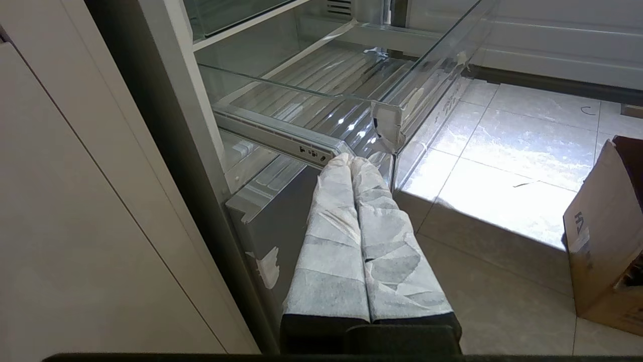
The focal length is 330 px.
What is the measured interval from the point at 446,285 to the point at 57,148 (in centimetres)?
122.2

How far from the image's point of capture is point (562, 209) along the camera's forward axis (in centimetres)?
140.2

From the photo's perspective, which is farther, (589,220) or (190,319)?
(589,220)

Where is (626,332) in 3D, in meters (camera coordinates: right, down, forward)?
(0.966, 0.467, 1.029)

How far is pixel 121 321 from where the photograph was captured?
1.451 feet

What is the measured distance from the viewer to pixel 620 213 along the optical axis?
96.0 centimetres

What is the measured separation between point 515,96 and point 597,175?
45.54 inches

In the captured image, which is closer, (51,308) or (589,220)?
(51,308)

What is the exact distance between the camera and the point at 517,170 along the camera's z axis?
1.63 metres

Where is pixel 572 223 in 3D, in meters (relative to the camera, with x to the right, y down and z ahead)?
(0.985, 0.152, 1.270)

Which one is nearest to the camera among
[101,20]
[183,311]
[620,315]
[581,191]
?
[101,20]

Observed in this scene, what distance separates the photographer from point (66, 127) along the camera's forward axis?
30.2 centimetres

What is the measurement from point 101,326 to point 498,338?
1119 mm

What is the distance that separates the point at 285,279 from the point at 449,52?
18.57 inches

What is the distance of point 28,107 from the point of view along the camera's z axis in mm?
273

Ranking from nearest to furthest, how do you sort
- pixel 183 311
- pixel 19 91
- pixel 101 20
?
pixel 19 91 → pixel 101 20 → pixel 183 311

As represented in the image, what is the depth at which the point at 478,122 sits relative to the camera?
6.424 feet

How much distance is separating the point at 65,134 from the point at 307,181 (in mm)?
332

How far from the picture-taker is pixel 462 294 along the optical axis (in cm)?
117.5

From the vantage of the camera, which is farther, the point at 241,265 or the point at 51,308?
the point at 241,265

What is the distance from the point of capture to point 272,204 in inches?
19.27

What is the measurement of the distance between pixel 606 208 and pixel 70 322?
138.6cm

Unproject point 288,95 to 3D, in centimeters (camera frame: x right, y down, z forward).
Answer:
(-5.6, -15.1, 55.0)
